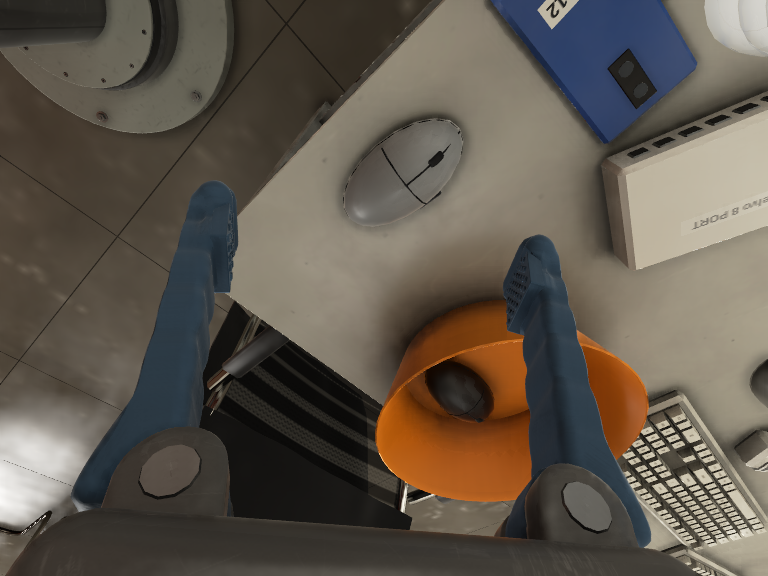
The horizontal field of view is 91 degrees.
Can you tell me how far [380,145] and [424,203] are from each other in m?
0.056

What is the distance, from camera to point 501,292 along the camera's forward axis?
38.6 cm

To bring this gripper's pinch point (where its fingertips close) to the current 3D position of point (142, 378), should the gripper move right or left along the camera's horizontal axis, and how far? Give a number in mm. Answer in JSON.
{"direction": "left", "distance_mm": 50}

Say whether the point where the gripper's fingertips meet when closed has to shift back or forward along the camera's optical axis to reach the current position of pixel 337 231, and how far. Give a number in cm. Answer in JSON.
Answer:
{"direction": "forward", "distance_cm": 17.1}

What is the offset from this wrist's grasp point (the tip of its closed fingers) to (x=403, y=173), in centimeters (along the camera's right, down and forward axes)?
(1.6, -6.2, 10.5)

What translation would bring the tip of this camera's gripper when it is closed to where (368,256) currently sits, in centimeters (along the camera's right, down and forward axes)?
(-1.3, -0.8, 18.6)

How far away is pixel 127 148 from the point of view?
101.3cm

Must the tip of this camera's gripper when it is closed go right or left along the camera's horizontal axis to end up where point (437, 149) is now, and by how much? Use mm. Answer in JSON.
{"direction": "right", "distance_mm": 41}

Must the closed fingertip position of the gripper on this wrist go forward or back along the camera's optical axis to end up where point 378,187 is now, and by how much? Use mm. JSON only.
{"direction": "forward", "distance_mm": 113}

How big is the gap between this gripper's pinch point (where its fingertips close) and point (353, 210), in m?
0.142

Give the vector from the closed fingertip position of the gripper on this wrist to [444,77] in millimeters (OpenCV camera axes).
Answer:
(46, -130, 100)

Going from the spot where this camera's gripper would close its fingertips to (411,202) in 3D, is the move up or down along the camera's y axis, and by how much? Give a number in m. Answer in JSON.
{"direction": "up", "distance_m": 0.044}

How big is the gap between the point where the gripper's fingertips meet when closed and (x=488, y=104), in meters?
0.179

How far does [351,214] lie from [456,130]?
0.340 ft

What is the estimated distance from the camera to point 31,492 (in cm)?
204.6

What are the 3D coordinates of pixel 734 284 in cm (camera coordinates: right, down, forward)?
(35.0, -0.4, 38.0)

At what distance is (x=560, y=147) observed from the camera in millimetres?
304

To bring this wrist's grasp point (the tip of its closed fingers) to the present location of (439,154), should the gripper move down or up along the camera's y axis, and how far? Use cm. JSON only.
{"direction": "up", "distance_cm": 7.4}

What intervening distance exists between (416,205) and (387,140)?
5.4 cm

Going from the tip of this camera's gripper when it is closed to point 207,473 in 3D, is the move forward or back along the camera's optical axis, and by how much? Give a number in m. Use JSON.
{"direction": "back", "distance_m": 0.110}
